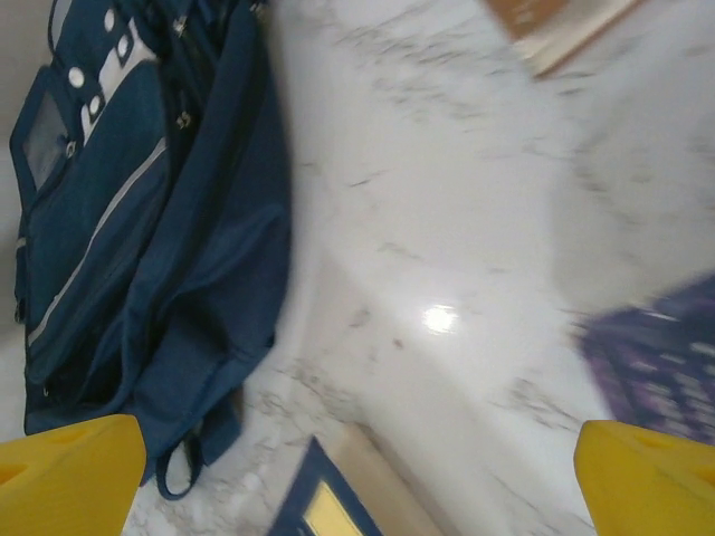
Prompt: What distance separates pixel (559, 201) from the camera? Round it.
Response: 7 inches

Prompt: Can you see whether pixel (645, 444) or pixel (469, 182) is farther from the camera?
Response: Pixel (469, 182)

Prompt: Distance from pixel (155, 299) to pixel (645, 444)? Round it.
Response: 9 inches

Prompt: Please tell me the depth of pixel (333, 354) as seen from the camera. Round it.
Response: 9 inches

